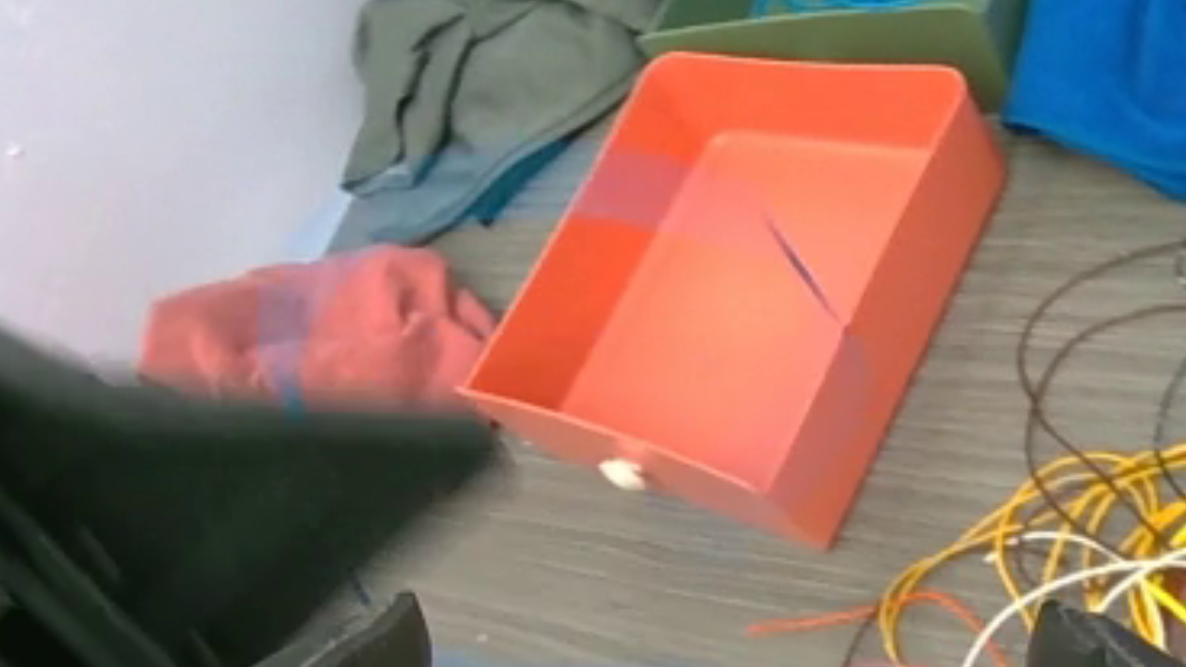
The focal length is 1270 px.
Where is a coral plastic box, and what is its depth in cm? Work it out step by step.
Location: (717, 330)
Edges: (638, 486), (837, 66)
Apparent span = sqrt((837 - 638)**2 + (486 - 66)**2) = 465 px
Real span ~ 20.5 cm
Depth = focal length * real span / apparent span = 1270 * 20.5 / 465 = 56.0 cm
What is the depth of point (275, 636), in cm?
25.4
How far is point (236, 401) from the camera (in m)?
0.252
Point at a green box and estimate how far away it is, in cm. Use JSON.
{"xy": [974, 46], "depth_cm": 52.9}
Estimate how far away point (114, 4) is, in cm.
74.0
